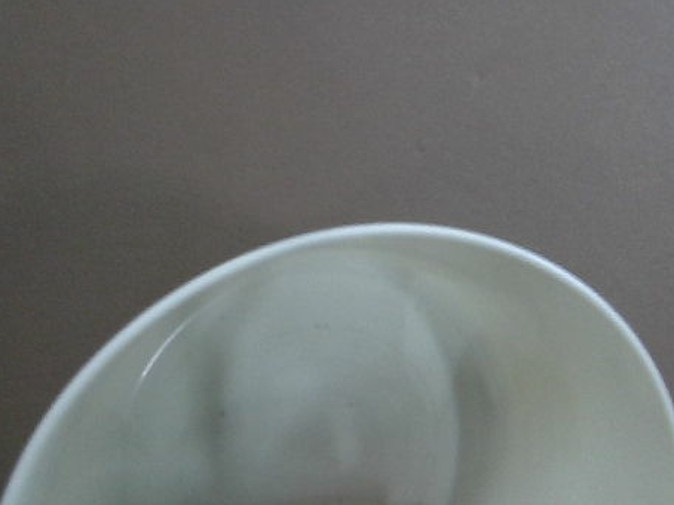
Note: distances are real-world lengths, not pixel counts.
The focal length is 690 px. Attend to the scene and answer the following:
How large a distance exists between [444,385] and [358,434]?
0.026 m

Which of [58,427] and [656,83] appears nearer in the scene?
[58,427]

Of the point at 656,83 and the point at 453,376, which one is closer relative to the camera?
the point at 453,376

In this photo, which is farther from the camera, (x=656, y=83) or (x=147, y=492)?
(x=656, y=83)

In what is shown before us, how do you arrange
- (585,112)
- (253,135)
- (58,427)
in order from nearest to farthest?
(58,427)
(253,135)
(585,112)

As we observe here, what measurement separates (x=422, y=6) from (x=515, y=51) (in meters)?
0.030

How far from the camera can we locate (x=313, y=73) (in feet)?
0.612

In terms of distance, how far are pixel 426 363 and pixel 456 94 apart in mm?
75

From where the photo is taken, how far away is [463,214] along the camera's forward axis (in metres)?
0.191

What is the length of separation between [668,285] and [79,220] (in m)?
0.163

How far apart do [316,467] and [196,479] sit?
0.099ft

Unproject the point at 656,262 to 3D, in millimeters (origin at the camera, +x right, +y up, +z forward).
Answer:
(91, -3, 202)

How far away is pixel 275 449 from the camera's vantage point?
17.7 cm

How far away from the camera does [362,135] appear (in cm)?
18.7

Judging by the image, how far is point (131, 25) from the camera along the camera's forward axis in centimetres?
17.8

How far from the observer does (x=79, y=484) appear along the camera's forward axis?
0.161m

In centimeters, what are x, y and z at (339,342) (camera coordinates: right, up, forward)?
(0.1, -2.3, 17.9)

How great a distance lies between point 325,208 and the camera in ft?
0.600

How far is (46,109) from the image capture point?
0.561 ft

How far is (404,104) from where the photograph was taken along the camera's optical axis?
19.1 cm

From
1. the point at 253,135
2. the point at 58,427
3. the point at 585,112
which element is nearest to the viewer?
the point at 58,427

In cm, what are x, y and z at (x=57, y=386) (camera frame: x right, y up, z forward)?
(-6.7, -3.2, 16.5)

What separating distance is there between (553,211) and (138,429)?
12.5 cm
